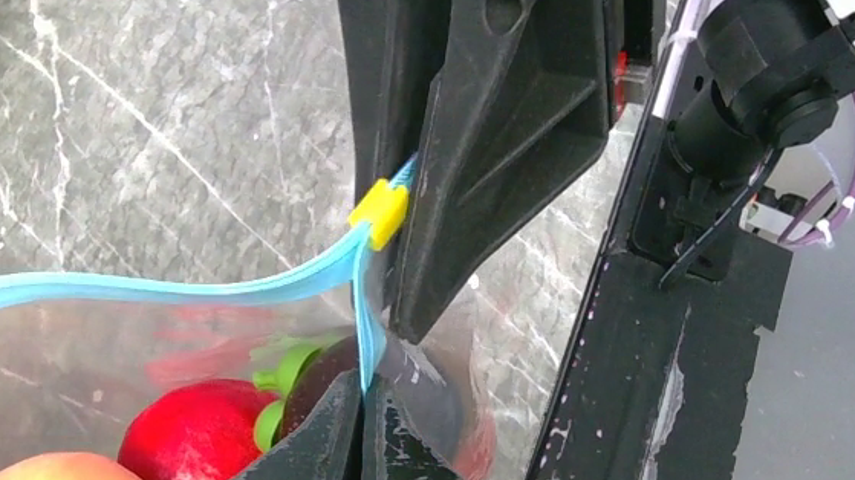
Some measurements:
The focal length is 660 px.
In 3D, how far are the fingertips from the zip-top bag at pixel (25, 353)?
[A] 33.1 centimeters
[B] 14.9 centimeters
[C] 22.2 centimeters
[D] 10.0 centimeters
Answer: A
